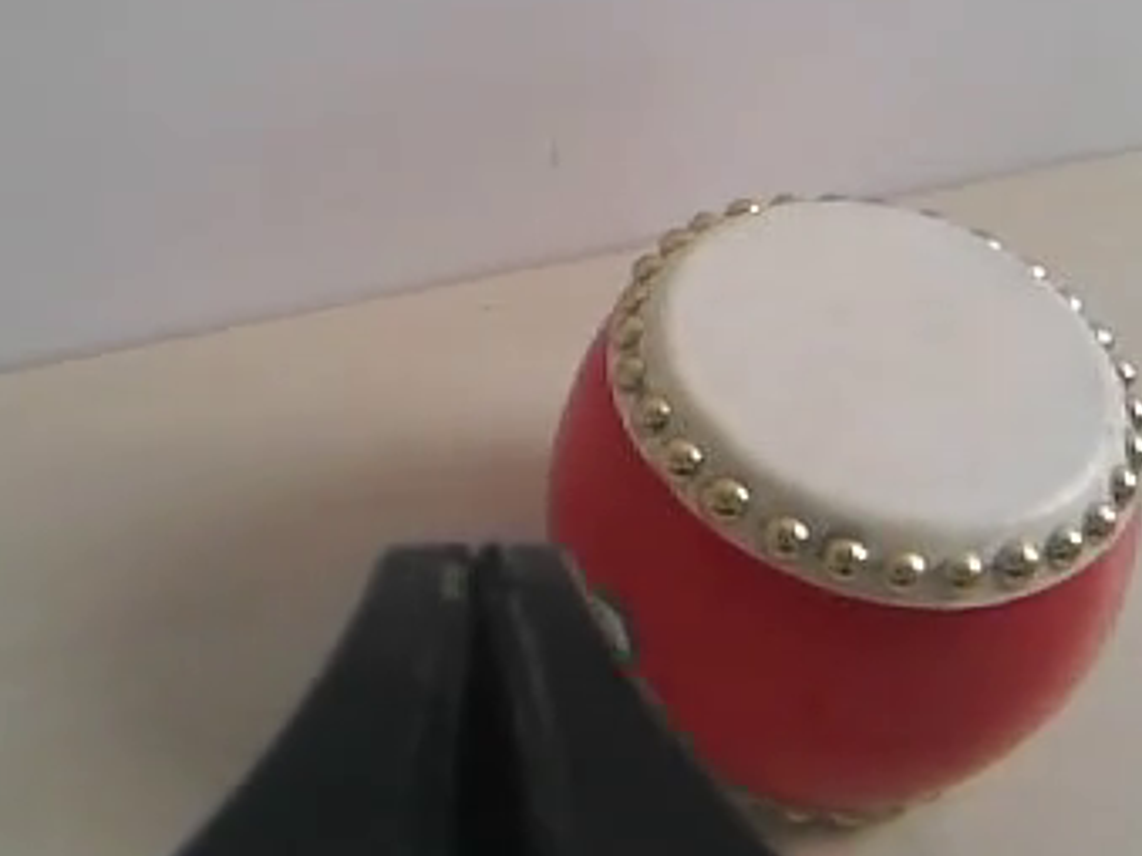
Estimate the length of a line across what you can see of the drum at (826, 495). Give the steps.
Physical span ≈ 13.1 cm
Opposite edges: (581, 373), (1105, 635)
Span in the image = sqrt((1105 - 581)^2 + (635 - 373)^2) = 586 px
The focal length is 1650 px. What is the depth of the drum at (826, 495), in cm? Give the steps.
Depth = focal length * physical span / span in the image = 1650 * 13.1 / 586 = 36.9 cm
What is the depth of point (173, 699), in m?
0.421
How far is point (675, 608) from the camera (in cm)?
36.9
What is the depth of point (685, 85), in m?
0.524
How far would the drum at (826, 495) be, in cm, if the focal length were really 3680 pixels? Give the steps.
Depth = focal length * physical span / span in the image = 3680 * 13.1 / 586 = 82.3 cm
